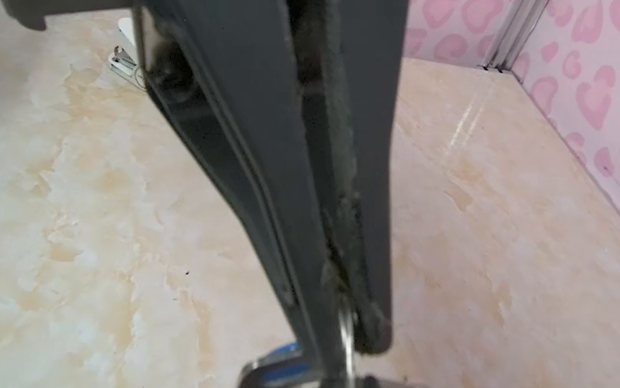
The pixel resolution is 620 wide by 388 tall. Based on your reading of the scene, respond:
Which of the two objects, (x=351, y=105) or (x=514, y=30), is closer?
(x=351, y=105)

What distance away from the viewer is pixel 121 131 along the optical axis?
1.588 ft

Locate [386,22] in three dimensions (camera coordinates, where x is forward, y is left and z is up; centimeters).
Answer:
(9.0, -1.4, 2.9)

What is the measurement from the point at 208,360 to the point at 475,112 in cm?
47.2

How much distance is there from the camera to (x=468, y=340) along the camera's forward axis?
1.412 feet

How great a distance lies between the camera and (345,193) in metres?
0.09

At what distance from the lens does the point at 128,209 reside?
1.410ft

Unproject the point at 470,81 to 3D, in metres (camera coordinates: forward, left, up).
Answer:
(0.735, -0.238, 0.157)

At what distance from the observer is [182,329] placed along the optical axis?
0.38 metres

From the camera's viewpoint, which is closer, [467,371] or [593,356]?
[467,371]

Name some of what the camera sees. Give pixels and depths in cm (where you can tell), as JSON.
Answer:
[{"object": "blue plastic tag", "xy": [278, 365], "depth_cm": 10.8}, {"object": "thin wire ring", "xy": [345, 328]}]

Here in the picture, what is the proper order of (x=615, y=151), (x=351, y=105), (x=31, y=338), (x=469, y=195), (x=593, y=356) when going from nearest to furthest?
1. (x=351, y=105)
2. (x=31, y=338)
3. (x=593, y=356)
4. (x=469, y=195)
5. (x=615, y=151)

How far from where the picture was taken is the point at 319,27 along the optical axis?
0.09 meters

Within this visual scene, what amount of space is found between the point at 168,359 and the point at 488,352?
0.803 ft

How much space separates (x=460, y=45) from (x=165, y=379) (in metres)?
0.69

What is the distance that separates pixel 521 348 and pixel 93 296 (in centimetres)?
33.3

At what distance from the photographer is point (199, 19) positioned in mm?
80

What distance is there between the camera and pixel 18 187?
1.366ft
